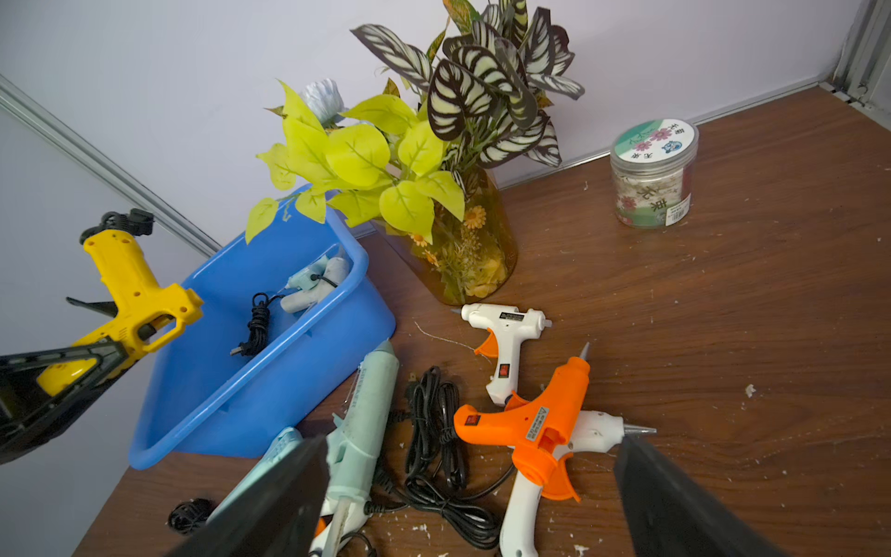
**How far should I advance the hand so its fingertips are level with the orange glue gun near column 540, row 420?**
approx. 12 centimeters

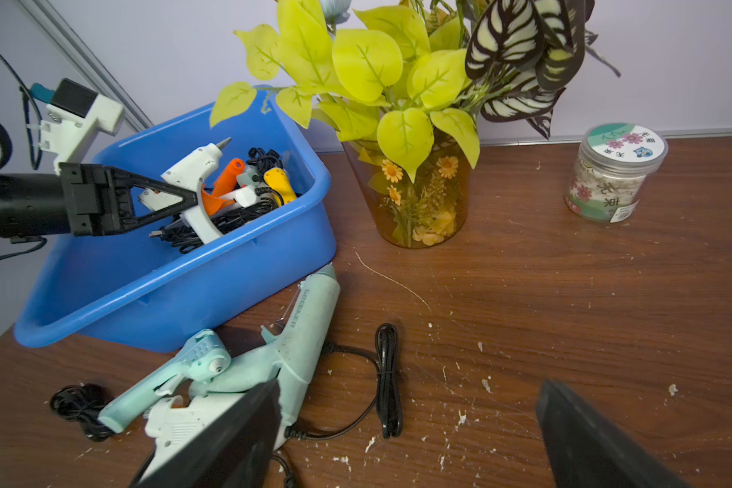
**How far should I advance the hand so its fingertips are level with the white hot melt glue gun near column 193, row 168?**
approx. 28 centimeters

